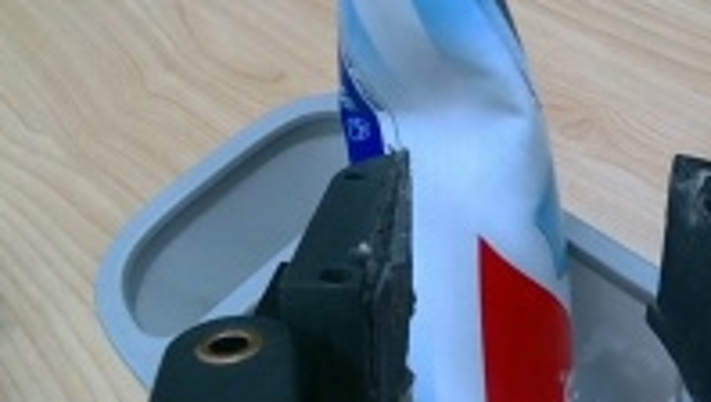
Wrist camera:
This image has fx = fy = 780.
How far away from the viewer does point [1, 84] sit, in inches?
about 16.5in

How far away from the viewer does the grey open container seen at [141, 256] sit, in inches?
about 6.8in

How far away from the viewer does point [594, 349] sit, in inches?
about 6.3in

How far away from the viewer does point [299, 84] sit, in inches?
about 14.4in

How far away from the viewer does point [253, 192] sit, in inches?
about 7.3in

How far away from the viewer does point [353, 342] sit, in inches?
about 3.0in

